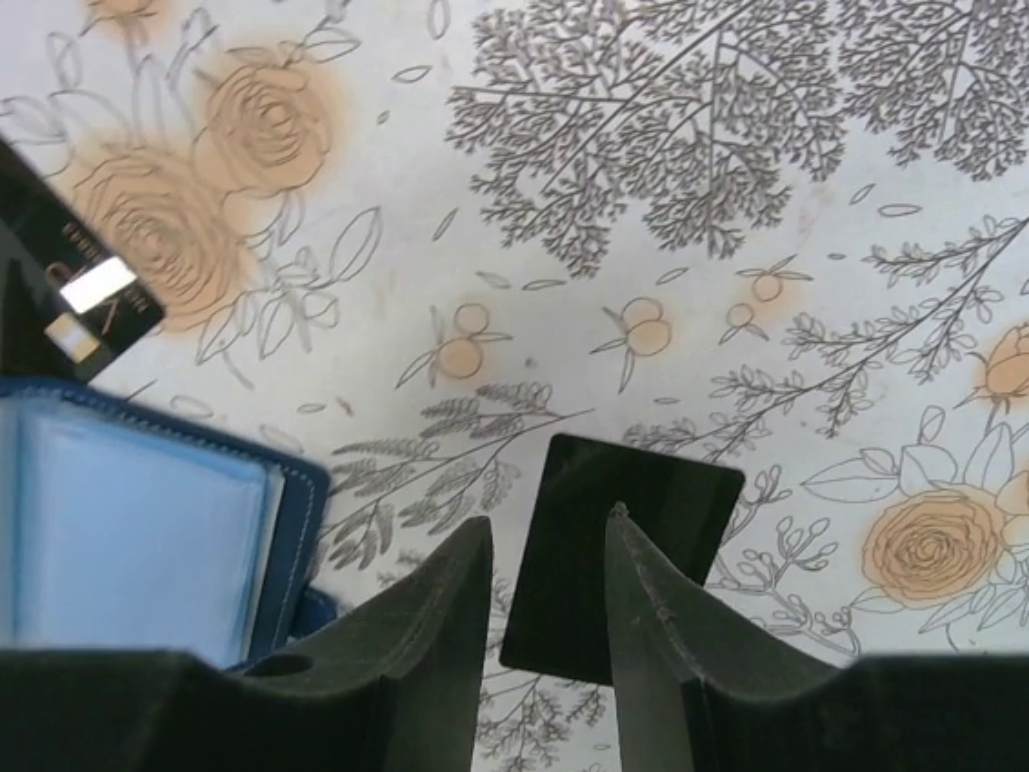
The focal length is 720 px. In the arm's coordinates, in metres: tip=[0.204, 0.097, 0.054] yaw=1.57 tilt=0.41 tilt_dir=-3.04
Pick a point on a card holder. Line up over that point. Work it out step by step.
Card holder: pixel (135, 527)
Going straight down, the gripper lands at: (556, 441)
Error right in the picture: about -0.117 m
Error up in the picture: about -0.024 m
Picture right, in the arm's axes = (cos(yaw), sin(yaw)) = (cos(1.57), sin(1.57)) = (0.001, 1.000)
Picture up, in the arm's axes = (-sin(yaw), cos(yaw)) = (-1.000, 0.001)
Move = error right * picture right + error up * picture up = -0.117 * (0.001, 1.000) + (-0.024) * (-1.000, 0.001) = (0.024, -0.117) m
Goal = tip + move = (0.204, 0.097) + (0.024, -0.117) = (0.228, -0.020) m
Length of the move = sqrt(0.024^2 + (-0.117)^2) = 0.119 m
Lined up before moving (within 0.02 m)? 0.119 >= 0.02, so no
